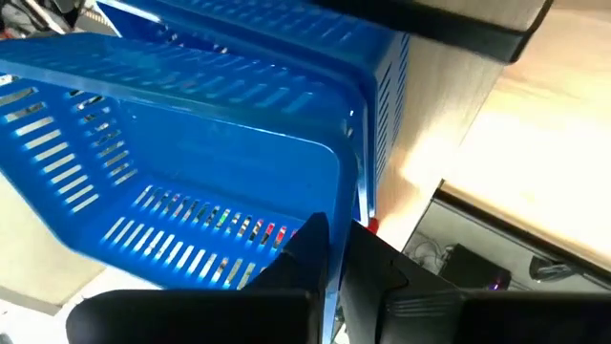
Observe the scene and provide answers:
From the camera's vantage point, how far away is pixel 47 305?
420 mm

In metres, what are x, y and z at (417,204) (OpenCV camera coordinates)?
(0.096, 0.025, 0.269)

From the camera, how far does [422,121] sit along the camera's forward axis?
18.2 centimetres

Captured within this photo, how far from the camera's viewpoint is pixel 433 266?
0.578 m

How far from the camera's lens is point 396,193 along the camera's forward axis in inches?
10.87

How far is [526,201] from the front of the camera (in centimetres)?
41.1

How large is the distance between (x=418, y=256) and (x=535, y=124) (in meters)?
0.359

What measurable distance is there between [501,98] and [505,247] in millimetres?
297

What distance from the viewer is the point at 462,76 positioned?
14.1 cm

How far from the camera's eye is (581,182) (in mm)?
331

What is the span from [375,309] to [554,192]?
41.8 cm

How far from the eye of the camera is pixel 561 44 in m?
0.243

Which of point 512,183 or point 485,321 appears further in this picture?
point 512,183

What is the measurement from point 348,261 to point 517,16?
0.336 feet

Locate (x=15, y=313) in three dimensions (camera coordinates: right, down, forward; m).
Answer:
(-0.381, 0.182, 0.401)

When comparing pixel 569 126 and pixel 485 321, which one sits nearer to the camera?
pixel 485 321

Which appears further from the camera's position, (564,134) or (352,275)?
(564,134)

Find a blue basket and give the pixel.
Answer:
(191, 163)
